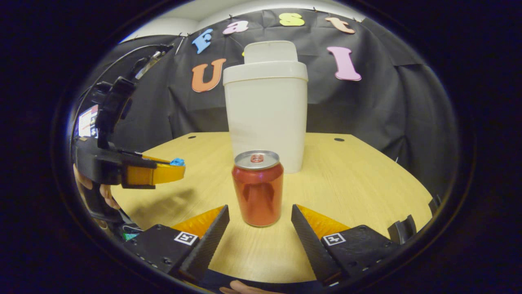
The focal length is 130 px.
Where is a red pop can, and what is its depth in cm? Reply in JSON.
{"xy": [257, 188], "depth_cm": 14.0}
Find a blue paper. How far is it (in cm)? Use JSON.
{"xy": [177, 161], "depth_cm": 20.4}
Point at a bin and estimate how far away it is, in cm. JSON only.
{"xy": [266, 105], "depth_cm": 26.4}
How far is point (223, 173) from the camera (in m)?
0.335
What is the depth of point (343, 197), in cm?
21.3
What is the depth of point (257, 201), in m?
0.147
